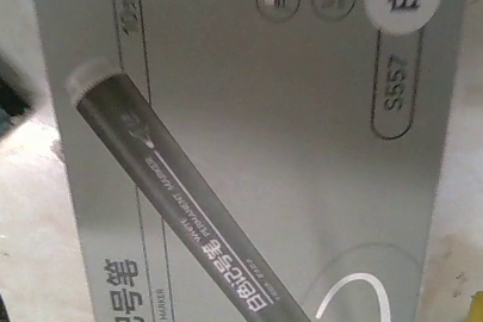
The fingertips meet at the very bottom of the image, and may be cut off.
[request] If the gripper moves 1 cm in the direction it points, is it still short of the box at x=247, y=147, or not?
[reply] Yes.
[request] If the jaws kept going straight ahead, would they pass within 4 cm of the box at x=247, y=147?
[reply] Yes.
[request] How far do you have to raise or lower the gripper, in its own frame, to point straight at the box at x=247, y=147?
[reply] Up: 2.8 cm.
